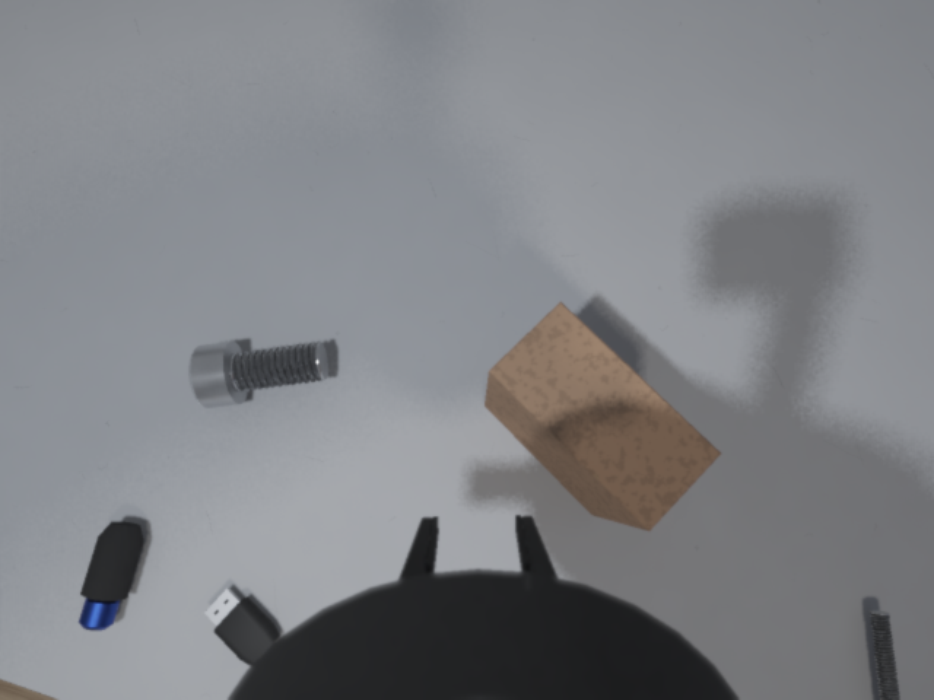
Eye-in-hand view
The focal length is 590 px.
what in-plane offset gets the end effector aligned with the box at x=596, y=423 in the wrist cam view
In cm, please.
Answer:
right 4.0; up 1.1
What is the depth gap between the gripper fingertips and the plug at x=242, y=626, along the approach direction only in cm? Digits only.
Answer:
9.5
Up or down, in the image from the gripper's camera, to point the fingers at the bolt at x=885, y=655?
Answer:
down
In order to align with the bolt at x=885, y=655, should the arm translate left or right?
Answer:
right
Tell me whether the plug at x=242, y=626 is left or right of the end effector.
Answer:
left
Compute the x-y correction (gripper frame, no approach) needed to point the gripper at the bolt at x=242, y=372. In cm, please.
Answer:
left 10.9; up 0.9
